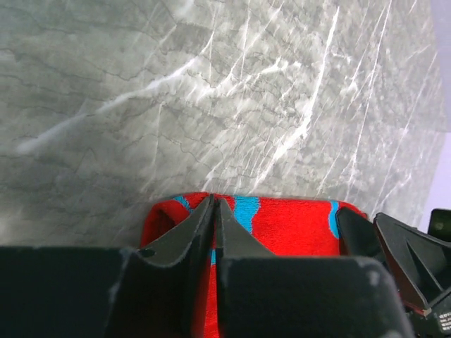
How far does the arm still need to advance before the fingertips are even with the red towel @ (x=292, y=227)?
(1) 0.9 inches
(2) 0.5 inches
(1) 0.9 inches
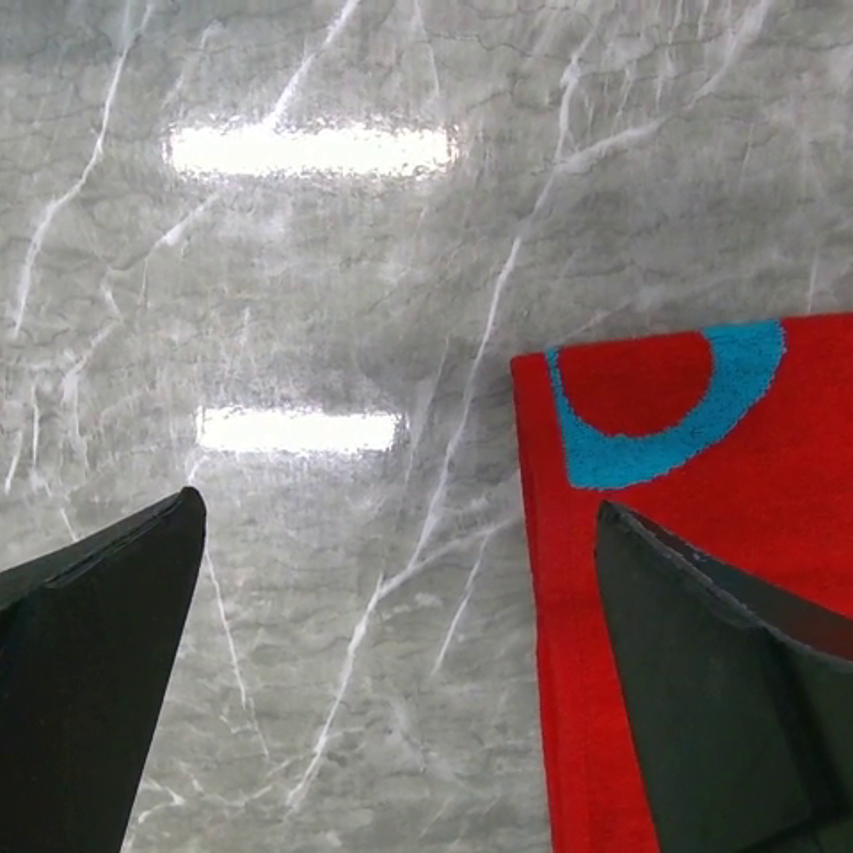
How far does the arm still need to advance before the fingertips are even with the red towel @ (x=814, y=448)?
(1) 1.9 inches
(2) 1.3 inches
(1) 1.9 inches
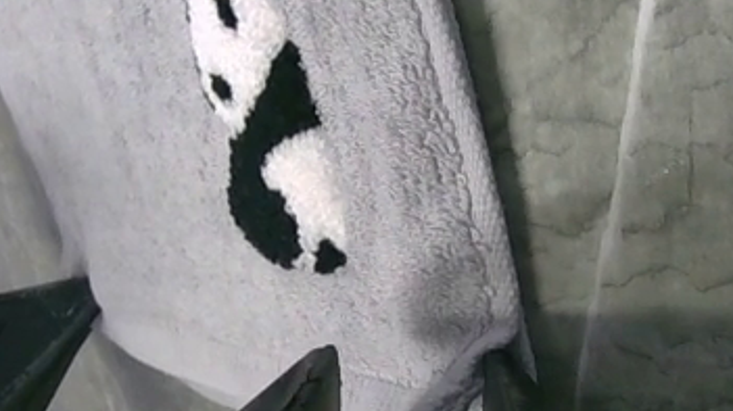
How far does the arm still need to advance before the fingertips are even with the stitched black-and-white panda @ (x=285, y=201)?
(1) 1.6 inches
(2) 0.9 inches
(1) 1.6 inches
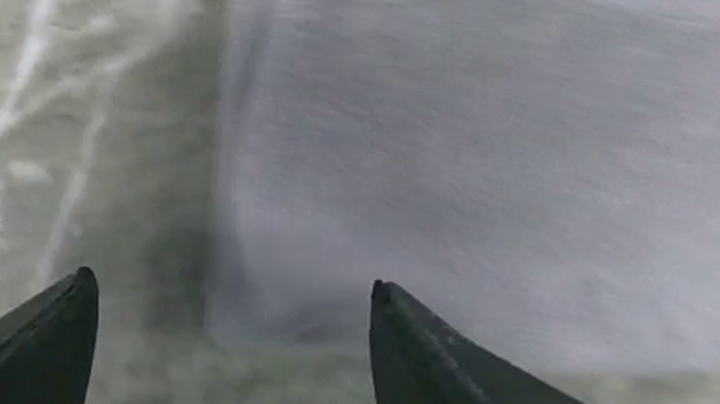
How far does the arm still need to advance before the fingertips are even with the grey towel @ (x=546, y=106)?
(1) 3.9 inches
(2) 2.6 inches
(2) 2.6 inches
